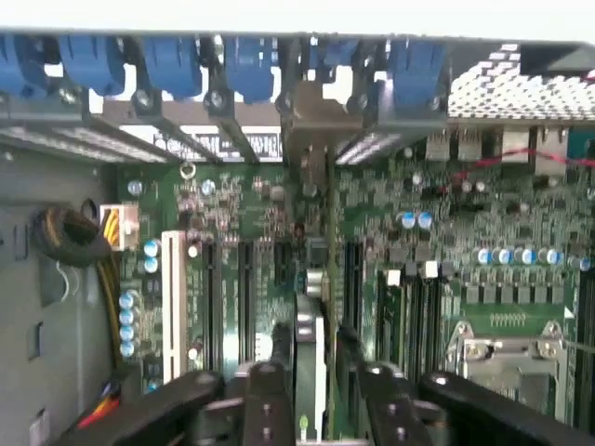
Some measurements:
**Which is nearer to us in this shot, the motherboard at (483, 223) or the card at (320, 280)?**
card

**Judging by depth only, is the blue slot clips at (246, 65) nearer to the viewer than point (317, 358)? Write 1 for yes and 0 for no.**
1

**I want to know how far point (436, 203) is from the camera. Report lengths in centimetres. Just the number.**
21.5

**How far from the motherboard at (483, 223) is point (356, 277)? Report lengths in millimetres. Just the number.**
83

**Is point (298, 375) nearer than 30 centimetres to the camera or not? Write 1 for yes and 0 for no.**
1

